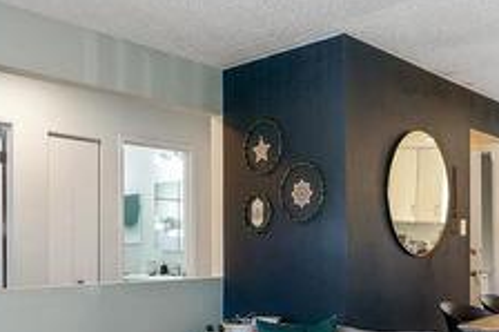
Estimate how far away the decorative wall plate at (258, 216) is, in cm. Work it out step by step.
Edge pixels: (258, 192), (258, 235)
True size ≈ 29.4 cm
Size in the image = 235 - 192 = 43 px
Focal length ≈ 590 px
Distance from the camera = focal length · true size / size in the image = 590 · 29.4 / 43 = 403.4 cm
